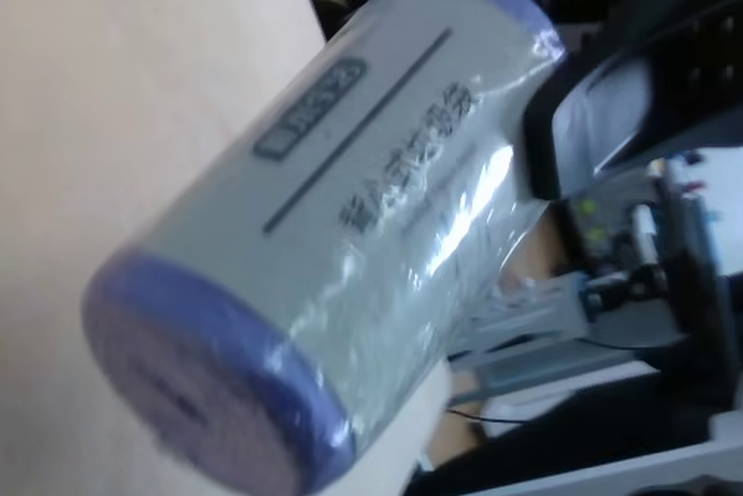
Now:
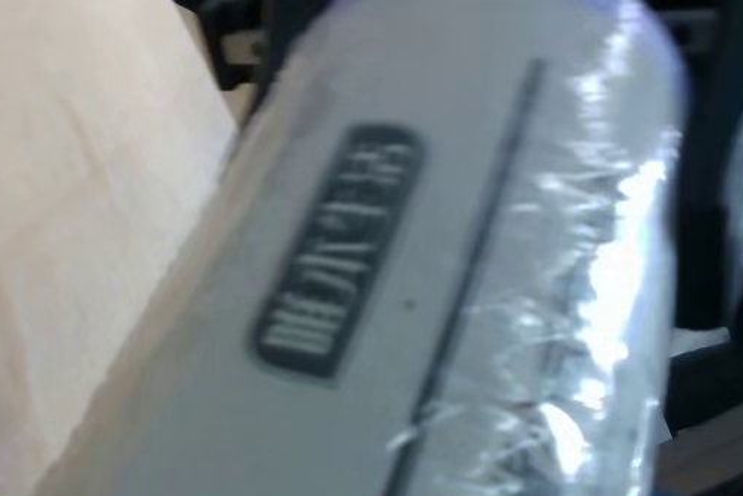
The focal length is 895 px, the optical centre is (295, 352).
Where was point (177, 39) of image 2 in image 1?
hidden
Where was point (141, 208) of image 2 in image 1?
hidden
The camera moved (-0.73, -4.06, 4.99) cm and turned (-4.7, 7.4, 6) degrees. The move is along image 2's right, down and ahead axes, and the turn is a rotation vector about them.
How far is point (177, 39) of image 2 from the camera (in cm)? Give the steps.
Match in image 1: hidden, so can't triangulate
Depth by eye ≈ 66.2 cm
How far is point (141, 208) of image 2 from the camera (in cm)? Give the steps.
Match in image 1: hidden, so can't triangulate
Depth by eye ≈ 52.6 cm
